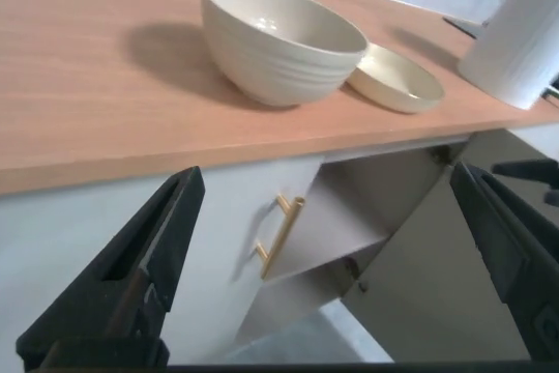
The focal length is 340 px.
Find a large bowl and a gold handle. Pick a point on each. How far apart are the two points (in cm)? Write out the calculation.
Large bowl: pixel (288, 48), depth ≈ 23.0 cm
Gold handle: pixel (290, 208), depth ≈ 35.4 cm
Difference across the image ≈ 11.7 cm
Depth difference = 35.4 - 23.0 = 12.4 cm
Total distance = √(difference across the image² + depth difference²) = √(11.7² + 12.4²) = 17.0 cm
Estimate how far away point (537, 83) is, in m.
0.57
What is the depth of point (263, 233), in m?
0.40
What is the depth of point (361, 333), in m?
1.02
